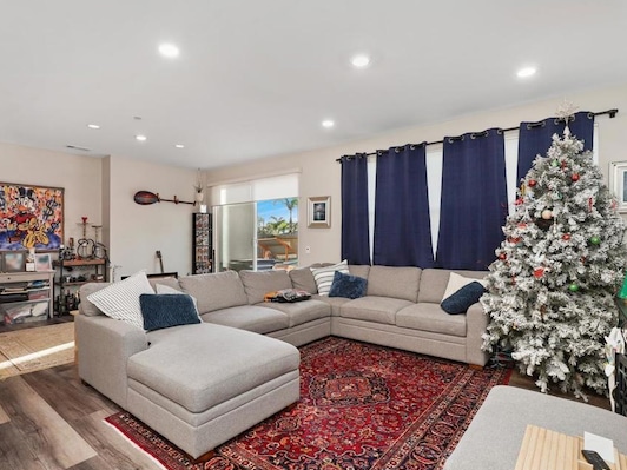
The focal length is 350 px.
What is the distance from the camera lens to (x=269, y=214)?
637cm

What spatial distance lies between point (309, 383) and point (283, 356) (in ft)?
2.36

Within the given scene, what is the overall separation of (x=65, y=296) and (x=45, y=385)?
3254mm

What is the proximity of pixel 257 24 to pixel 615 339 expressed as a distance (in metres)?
3.03

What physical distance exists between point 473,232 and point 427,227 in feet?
1.82

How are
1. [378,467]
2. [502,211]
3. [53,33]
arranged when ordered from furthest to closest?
1. [502,211]
2. [53,33]
3. [378,467]

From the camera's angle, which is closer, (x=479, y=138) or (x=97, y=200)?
(x=479, y=138)

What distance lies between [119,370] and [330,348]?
2162 mm

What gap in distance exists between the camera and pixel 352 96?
353cm

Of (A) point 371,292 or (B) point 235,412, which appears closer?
(B) point 235,412

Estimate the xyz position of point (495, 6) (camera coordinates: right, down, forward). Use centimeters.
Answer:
(110, -139, 220)

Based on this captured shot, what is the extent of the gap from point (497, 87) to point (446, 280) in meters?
2.06

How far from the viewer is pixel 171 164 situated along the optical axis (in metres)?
6.61

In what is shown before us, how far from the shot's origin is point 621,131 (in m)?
3.34

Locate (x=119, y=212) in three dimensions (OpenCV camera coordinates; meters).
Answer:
(-3.35, -0.38, 5.96)

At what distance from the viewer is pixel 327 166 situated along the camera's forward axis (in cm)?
546

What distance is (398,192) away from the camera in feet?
15.4

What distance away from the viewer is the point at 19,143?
5070 mm

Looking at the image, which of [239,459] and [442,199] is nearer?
[239,459]

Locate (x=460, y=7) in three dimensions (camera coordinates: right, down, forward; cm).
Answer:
(89, -139, 220)

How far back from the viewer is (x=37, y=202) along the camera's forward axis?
5.34m

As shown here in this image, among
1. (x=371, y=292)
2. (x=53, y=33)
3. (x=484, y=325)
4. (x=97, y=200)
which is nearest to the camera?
(x=53, y=33)

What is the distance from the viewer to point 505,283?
3.11m
